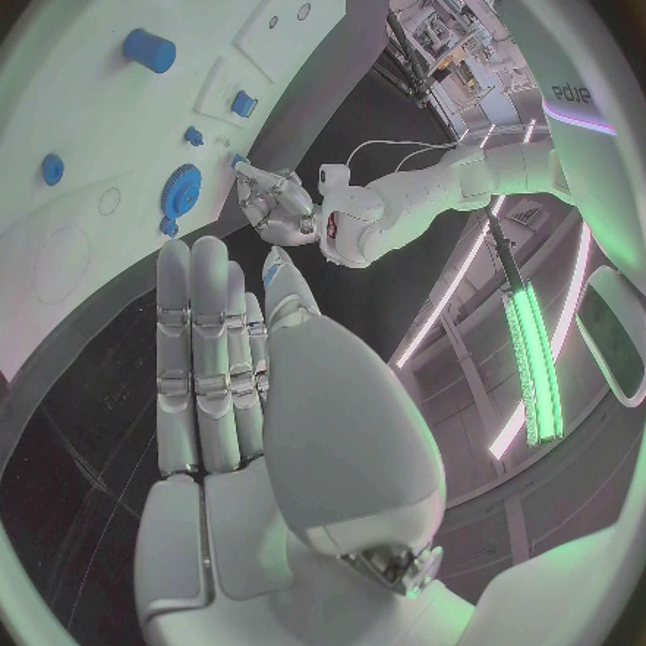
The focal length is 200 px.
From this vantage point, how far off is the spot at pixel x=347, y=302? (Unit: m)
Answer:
1.31 metres
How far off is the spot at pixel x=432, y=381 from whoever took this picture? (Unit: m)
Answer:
2.76 metres
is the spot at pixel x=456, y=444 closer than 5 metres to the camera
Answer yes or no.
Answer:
yes
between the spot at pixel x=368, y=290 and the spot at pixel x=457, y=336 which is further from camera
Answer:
the spot at pixel x=457, y=336
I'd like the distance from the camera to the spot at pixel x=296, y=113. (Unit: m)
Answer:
0.34 metres
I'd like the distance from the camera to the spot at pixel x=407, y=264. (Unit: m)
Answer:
1.29 metres
